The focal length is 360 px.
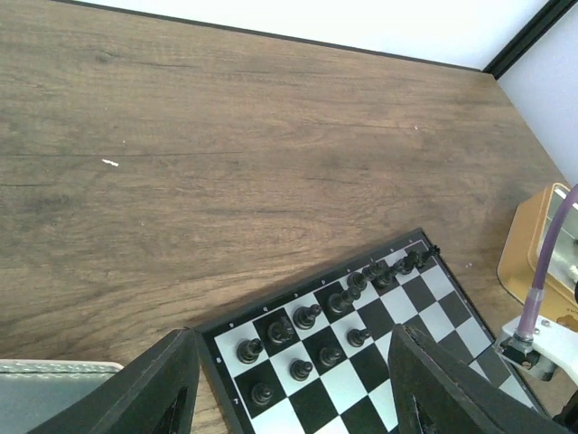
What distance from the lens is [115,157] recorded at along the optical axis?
0.339 m

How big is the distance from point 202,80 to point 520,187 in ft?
1.668

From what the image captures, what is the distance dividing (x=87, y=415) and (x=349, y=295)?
10.93 inches

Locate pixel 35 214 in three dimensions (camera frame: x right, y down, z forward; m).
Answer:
(-0.211, -0.004, 0.287)

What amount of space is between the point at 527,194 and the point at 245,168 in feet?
1.512

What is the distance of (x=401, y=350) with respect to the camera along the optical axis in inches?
3.36

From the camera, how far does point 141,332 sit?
0.891 ft

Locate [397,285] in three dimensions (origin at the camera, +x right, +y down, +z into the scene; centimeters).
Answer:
(10.7, 6.6, 35.9)

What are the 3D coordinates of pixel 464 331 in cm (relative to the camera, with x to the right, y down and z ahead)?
(17.7, 11.4, 36.0)

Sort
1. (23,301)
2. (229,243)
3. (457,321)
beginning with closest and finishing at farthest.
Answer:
(23,301) < (229,243) < (457,321)

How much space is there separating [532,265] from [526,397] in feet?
0.463

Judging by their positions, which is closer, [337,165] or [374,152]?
[337,165]

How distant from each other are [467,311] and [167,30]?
0.498 m

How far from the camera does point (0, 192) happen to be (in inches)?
11.27

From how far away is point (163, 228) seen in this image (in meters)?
0.320

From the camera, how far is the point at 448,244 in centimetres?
43.8

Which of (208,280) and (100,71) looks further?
(100,71)

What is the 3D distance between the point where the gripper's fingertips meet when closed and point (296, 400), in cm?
20.4

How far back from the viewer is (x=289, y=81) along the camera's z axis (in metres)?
0.491

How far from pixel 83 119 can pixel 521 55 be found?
0.828 metres

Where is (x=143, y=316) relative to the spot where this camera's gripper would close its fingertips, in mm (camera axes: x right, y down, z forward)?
(-119, 42, 183)

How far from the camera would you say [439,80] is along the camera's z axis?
649 mm

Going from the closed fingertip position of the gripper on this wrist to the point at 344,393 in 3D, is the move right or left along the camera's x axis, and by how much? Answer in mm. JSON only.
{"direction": "right", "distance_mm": 42}

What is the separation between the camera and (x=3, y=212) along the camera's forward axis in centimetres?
27.9

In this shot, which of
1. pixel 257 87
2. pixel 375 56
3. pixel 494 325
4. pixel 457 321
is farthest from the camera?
pixel 375 56

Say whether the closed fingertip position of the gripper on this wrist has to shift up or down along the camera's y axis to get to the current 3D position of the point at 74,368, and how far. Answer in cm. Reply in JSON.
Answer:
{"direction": "down", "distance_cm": 5.9}

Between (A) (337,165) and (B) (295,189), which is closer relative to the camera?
(B) (295,189)
